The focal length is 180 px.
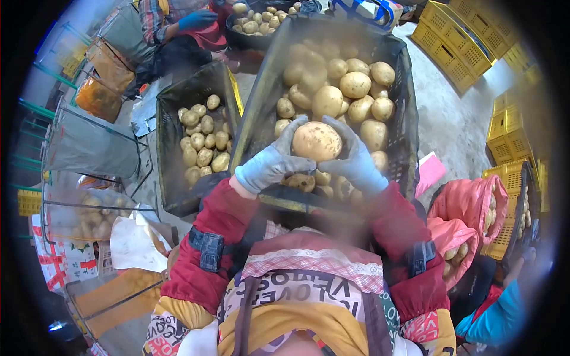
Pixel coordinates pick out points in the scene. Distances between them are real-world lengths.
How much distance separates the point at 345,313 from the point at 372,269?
0.101 meters

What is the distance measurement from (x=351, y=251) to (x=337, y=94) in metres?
0.388

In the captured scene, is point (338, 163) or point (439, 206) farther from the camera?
point (439, 206)

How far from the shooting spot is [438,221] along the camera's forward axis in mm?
543

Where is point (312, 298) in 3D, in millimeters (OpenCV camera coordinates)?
(38, 162, 217)

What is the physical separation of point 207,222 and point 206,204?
0.113ft

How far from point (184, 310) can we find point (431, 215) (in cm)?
98.2

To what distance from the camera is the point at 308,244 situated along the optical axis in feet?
1.038

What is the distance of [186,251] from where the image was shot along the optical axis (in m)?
0.282

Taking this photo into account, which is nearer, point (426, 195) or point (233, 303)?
point (233, 303)

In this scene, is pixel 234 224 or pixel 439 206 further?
pixel 439 206

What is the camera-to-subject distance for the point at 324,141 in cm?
28.9

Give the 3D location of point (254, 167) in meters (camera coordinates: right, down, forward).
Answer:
(-0.052, -0.026, 0.298)

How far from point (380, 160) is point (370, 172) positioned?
0.161 metres

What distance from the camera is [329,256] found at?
0.265m

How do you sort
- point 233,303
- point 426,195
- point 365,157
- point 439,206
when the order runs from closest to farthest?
1. point 233,303
2. point 365,157
3. point 439,206
4. point 426,195

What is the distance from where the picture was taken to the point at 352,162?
30.2cm

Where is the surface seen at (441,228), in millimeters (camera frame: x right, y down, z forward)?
(589, 172, 484)

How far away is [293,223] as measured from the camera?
597 millimetres

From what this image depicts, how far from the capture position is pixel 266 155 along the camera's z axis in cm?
29.9

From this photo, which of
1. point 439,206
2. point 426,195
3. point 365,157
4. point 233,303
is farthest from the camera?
point 426,195

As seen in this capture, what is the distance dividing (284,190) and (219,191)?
135 mm

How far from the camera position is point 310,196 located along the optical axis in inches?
14.74
